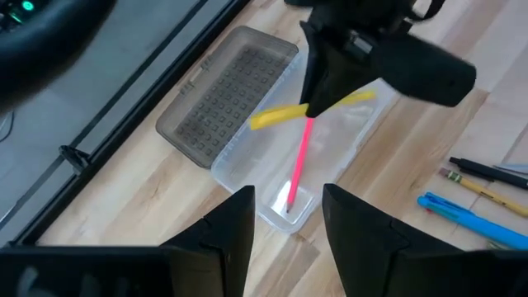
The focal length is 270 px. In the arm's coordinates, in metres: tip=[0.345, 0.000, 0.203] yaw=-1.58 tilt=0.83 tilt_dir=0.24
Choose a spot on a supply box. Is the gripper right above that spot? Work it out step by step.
Supply box: at (331, 144)
Where the gripper would land: (325, 248)
Offset right in the picture ≈ 0.018 m
Offset up in the picture ≈ 0.122 m
Picture right, in the arm's axes = (cos(yaw), sin(yaw)) = (cos(-1.58), sin(-1.58)) = (-0.009, -1.000)
Picture up, in the arm's axes = (-sin(yaw), cos(yaw)) = (1.000, -0.009)
Move = offset right × picture right + offset up × picture up = 0.018 × (-0.009, -1.000) + 0.122 × (1.000, -0.009) = (0.122, -0.019) m
Target = tip + move = (0.345, 0.000) + (0.122, -0.019) = (0.467, -0.019) m
Length of the move = √(0.122² + (-0.019)²) = 0.123 m
Lined up (within 0.02 m)? 0.123 ≥ 0.02, so no
